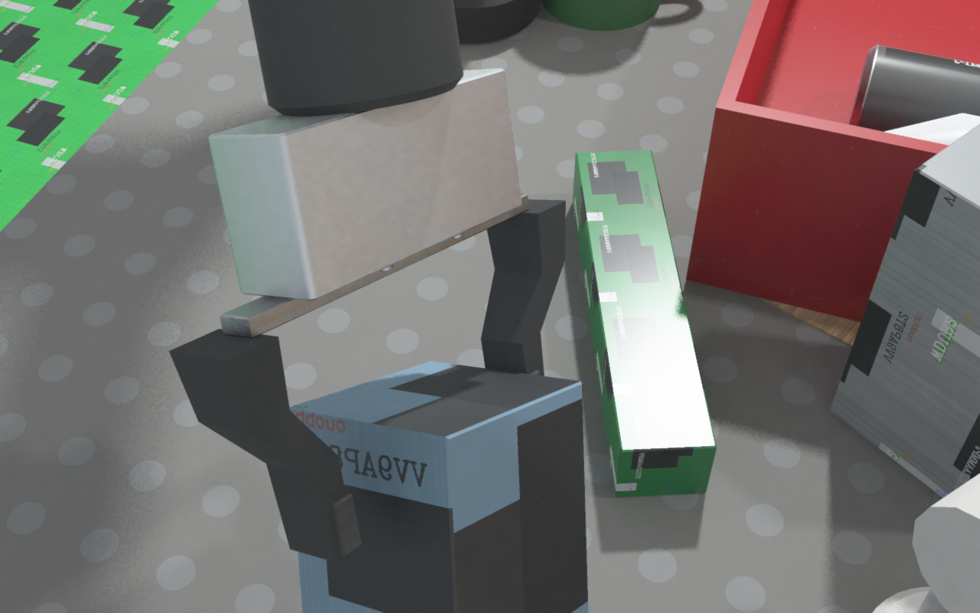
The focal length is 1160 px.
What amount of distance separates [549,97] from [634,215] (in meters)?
0.162

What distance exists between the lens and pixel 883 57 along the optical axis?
0.687 meters

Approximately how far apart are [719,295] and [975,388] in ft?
0.554

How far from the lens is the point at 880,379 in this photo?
54.1 cm

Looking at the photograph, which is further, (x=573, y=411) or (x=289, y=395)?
(x=289, y=395)

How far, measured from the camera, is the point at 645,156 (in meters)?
0.656

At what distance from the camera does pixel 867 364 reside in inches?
21.36

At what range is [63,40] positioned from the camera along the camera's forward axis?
6.977ft

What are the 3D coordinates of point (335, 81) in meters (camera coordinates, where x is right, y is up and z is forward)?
(-0.042, 0.061, 0.315)

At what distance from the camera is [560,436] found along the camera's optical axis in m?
0.381

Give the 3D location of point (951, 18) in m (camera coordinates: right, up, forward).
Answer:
(0.319, 0.200, 0.804)

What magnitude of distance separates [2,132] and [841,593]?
5.858 ft

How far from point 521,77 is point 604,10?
0.260ft

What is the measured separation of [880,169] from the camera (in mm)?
548

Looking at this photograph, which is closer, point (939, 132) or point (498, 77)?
point (498, 77)

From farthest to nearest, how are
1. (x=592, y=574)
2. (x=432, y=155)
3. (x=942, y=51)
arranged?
(x=942, y=51) → (x=592, y=574) → (x=432, y=155)

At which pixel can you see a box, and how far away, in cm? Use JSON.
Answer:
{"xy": [640, 329], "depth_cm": 57.0}

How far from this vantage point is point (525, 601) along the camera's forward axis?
1.221 feet
